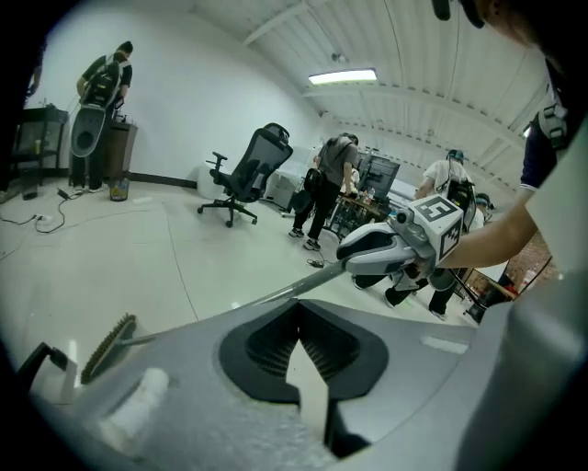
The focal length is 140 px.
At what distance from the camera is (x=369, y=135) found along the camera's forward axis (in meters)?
3.060

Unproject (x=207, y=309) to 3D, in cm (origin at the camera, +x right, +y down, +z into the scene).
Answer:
(-38.5, 33.5, 49.4)

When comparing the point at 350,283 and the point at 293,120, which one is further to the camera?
the point at 293,120

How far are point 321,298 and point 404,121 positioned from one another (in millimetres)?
3669

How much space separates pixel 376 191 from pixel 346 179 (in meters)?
1.031

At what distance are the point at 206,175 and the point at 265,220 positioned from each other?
1083 millimetres

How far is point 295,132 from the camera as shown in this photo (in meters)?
2.854

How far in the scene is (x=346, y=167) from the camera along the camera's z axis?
1.358 meters

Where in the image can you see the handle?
(285, 292)

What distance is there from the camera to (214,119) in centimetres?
163.9

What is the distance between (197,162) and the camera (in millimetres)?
1818

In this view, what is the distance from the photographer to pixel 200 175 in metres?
1.736

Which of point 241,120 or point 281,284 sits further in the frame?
point 241,120

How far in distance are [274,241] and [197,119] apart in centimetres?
218.9

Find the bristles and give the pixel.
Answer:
[108,345]

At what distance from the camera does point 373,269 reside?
17.1 cm

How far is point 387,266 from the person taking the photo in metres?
0.166

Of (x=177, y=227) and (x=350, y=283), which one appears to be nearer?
(x=177, y=227)

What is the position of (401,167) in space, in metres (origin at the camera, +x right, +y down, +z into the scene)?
(3.654, -2.246, 3.914)
